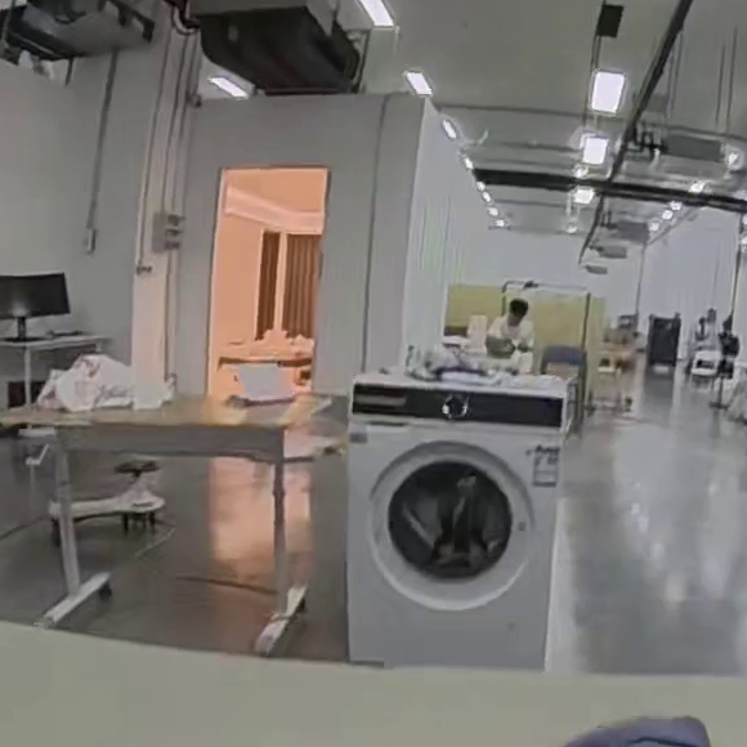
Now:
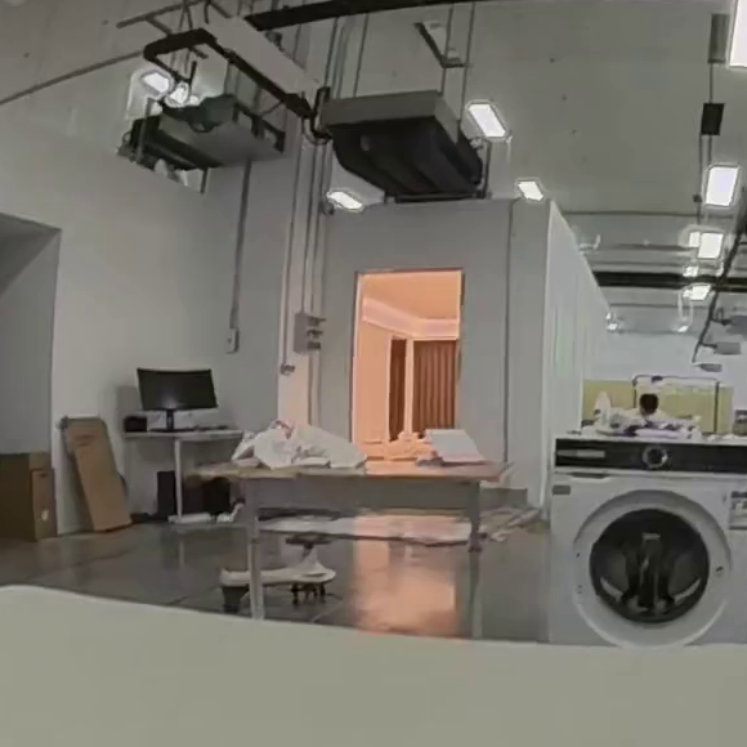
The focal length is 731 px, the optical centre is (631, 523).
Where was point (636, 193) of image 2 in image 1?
[525, 91]
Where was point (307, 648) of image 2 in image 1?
[32, 664]
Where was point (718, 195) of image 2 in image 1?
[604, 100]
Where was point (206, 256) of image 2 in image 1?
[67, 152]
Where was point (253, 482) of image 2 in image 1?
[54, 427]
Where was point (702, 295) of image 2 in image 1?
[587, 198]
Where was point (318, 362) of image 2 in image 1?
[177, 262]
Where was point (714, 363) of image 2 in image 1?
[599, 266]
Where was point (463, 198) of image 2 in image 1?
[334, 93]
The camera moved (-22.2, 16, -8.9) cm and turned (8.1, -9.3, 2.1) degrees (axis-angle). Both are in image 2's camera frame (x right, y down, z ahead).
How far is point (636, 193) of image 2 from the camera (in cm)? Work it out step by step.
In image 1: (525, 91)
Lens distortion: too large to triangulate
Estimated depth ≈ 888.0 cm
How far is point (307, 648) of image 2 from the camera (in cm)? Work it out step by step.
In image 1: (32, 664)
Lens distortion: too large to triangulate
Estimated depth ≈ 93.7 cm
